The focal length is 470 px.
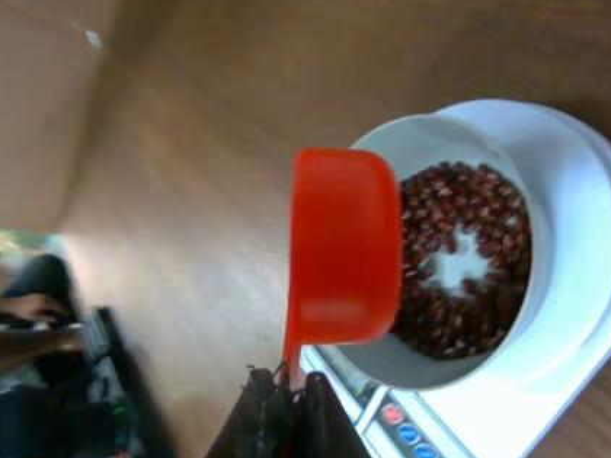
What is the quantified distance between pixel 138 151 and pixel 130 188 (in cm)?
5.4

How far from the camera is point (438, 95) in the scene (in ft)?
1.00

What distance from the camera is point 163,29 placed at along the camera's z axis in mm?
659

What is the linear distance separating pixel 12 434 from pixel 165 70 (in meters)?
0.46

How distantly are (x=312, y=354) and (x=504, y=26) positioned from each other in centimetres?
24.5

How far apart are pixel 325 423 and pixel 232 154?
1.421 feet

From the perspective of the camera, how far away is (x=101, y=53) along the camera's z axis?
0.86 metres

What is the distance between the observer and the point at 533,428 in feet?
0.72

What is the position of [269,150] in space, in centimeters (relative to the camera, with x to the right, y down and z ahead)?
(-3.3, -7.3, 43.6)

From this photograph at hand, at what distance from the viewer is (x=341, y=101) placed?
371 mm

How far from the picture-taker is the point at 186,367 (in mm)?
501

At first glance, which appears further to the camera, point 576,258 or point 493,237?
point 493,237

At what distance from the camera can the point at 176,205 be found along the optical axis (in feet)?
1.85

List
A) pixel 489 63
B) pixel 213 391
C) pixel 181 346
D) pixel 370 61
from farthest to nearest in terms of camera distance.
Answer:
pixel 181 346 > pixel 213 391 > pixel 370 61 > pixel 489 63

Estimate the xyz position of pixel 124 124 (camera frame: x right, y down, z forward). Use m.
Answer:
(-0.283, -0.164, 0.729)

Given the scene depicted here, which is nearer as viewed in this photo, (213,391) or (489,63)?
(489,63)

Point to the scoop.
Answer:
(344,244)

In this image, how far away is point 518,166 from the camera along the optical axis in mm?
216

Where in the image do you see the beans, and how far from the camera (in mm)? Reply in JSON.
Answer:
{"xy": [467, 258], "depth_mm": 229}
